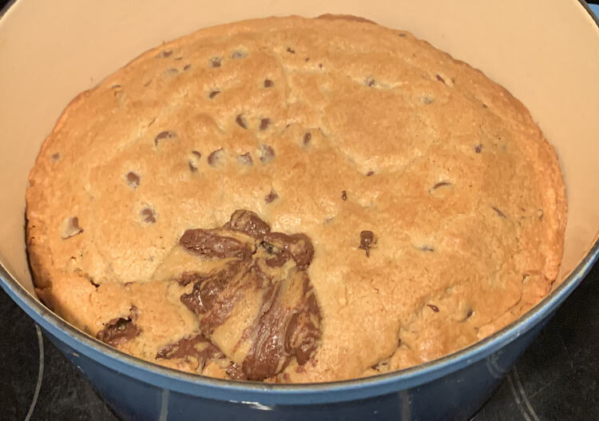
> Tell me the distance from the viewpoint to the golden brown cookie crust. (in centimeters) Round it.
40
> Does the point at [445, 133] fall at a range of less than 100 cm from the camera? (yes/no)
yes
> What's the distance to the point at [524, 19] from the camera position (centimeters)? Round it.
45
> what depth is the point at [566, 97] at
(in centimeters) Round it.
44
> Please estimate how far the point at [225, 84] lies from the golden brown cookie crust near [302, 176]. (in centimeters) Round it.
7
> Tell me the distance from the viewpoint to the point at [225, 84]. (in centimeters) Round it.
44
